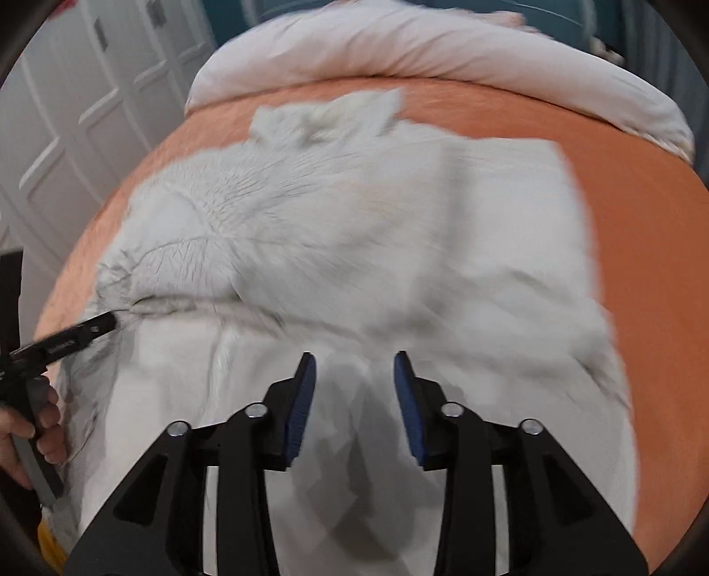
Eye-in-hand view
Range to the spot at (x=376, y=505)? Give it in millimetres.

It's 90 millimetres away.

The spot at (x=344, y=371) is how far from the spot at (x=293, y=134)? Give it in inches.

Roughly 10.7 inches in a straight line.

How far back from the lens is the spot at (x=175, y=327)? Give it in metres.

Estimated at 0.166 metres.

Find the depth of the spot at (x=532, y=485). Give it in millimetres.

Close to 42 millimetres.

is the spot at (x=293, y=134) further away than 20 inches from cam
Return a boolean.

False

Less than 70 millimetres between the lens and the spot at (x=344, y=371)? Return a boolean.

False

